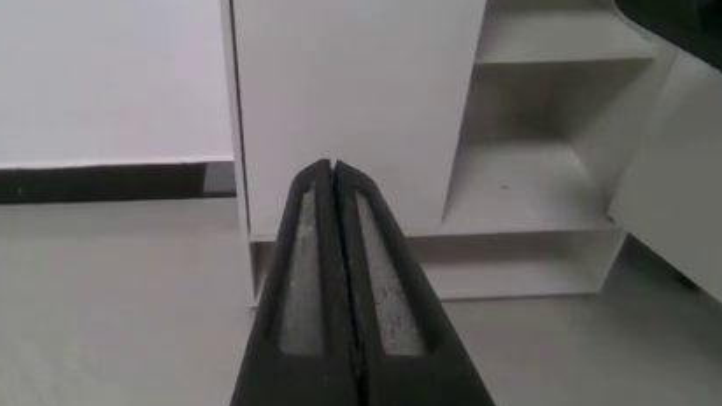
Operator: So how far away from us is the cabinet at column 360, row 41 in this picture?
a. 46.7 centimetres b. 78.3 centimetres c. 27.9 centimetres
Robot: a. 46.7 centimetres
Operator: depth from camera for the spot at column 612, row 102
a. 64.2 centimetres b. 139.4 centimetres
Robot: a. 64.2 centimetres
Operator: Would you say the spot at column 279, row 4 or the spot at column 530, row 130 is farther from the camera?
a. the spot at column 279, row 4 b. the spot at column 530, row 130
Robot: b. the spot at column 530, row 130
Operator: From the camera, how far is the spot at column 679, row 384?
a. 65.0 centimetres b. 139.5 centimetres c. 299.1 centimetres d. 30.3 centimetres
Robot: a. 65.0 centimetres
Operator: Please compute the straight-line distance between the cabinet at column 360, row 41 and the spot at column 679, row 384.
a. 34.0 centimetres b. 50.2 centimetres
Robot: b. 50.2 centimetres
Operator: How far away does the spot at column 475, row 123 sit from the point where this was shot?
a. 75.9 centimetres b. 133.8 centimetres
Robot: a. 75.9 centimetres
